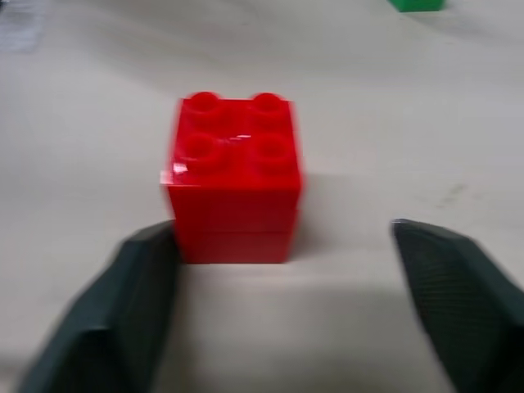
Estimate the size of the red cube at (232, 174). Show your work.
True span ≈ 4.6 cm
Edges: (232, 100), (232, 262)
Span in pixels = 262 - 100 = 162 px
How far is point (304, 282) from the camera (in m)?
0.092
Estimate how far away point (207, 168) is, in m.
0.073
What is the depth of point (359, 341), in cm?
8.1
